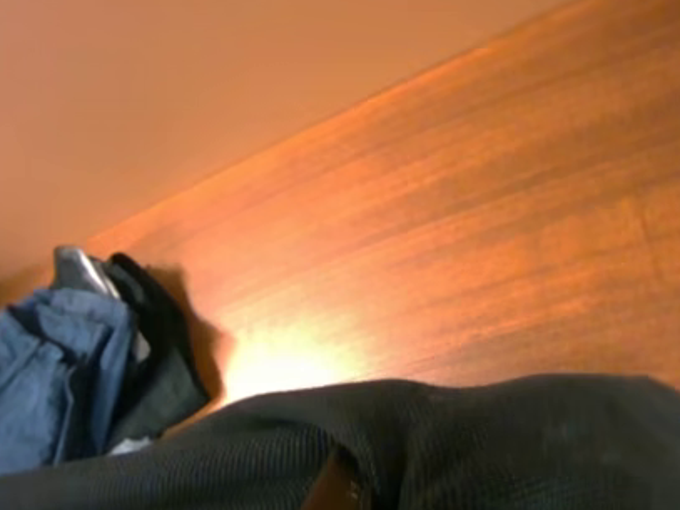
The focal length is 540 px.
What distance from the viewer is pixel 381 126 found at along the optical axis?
28.57 inches

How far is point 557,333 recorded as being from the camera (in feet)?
1.63

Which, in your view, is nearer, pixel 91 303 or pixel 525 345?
pixel 525 345

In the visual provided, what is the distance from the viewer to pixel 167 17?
0.62 meters

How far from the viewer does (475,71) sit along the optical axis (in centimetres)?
67.5

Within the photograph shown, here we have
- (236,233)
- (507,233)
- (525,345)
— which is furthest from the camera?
(236,233)

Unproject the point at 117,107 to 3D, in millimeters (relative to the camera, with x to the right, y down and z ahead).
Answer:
(-289, -194, 741)

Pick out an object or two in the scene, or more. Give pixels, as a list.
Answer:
- fabric (543, 460)

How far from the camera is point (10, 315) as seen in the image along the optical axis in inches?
30.00

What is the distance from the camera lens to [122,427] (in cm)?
68.9

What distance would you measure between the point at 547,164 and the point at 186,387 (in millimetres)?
498

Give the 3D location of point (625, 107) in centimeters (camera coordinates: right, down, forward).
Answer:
(30.5, -15.7, 54.3)

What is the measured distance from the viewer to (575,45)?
1.989 feet

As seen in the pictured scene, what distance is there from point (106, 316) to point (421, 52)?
0.53 meters

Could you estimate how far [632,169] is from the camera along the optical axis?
1.687 ft

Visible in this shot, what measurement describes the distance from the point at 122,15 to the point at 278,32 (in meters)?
0.17

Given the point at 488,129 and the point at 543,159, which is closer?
the point at 543,159

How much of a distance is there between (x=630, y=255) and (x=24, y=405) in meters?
0.69
